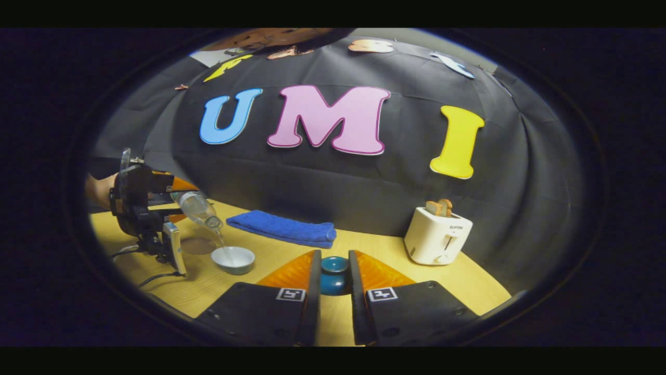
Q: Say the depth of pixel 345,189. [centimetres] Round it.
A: 49 centimetres
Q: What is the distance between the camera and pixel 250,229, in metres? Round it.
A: 0.42 metres
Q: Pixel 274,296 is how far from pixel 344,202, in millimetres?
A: 451 millimetres
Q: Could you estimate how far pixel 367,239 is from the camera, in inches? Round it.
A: 19 inches
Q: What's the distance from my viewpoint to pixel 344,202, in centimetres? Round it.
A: 50 centimetres
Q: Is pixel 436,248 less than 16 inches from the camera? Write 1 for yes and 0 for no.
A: 1
